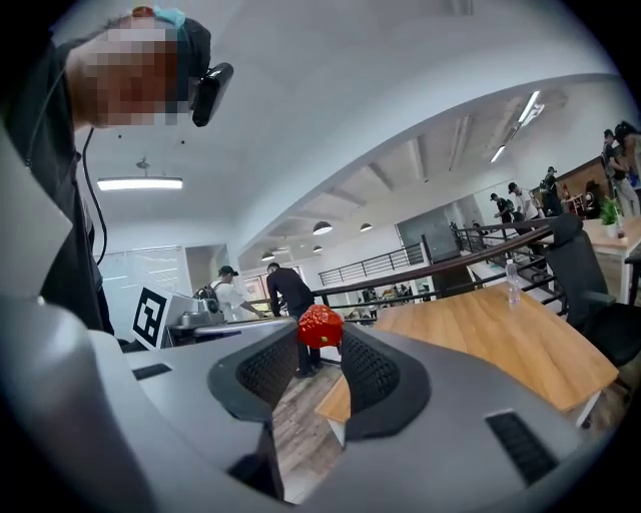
Input: Depth of point (316,123) from the viewer, in cm? No need to be exact.
Output: The depth is 137 centimeters.
Input: Which one is closer up, point (413,214) or point (394,310)?
Output: point (394,310)
Input: Tell me: point (418,230) or point (295,248), which is nearer the camera?
Output: Should be point (418,230).
Input: More than 900 centimeters between the camera and point (370,235)?
Output: nope
Input: What distance separates point (418,230) from point (316,123), in cm? No need to be exact.
Output: Around 524 centimeters.
Input: What's the depth to point (282,258), in cm? No need to be exact.
Output: Close to 576 centimeters.
